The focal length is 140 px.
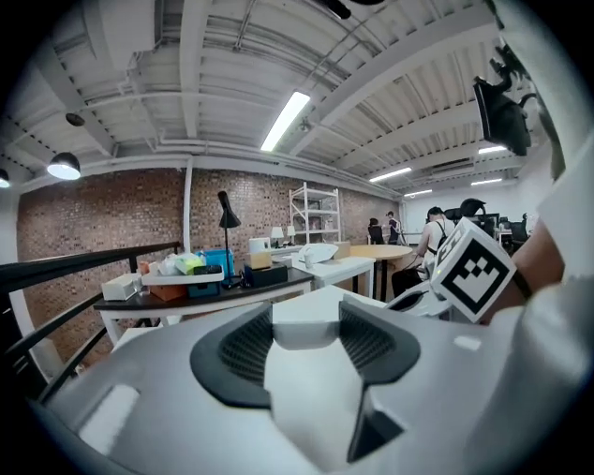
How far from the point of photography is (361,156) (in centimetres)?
290.2

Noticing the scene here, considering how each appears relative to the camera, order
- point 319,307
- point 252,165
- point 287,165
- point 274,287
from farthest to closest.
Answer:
1. point 287,165
2. point 252,165
3. point 274,287
4. point 319,307

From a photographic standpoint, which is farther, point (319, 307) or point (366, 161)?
point (366, 161)

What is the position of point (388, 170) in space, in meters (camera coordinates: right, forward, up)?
(2.819, 3.656, 2.079)

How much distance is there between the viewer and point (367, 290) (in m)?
1.047

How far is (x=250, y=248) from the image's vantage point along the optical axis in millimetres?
1240

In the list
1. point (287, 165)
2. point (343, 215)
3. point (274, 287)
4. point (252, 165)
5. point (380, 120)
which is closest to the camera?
point (274, 287)

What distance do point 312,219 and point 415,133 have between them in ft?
9.437

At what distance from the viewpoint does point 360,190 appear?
441.5 cm

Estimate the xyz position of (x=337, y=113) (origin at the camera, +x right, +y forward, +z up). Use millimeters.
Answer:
(554, 1521, 1701)

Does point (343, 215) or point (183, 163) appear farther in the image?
point (343, 215)

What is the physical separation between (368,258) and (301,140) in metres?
2.225

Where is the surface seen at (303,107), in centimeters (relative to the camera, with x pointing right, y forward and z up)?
(6.0, 120.4, 141.6)

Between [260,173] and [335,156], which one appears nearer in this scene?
[260,173]

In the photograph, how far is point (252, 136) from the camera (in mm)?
2315

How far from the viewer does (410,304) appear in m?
0.165

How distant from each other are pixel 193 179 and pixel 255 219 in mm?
1419

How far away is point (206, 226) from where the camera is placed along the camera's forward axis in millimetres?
2315

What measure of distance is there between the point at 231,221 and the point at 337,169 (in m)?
3.276

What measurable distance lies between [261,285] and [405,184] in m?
6.220

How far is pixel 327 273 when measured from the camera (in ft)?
2.752

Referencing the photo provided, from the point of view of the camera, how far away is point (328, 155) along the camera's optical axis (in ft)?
10.403

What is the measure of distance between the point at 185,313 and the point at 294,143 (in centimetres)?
287.1
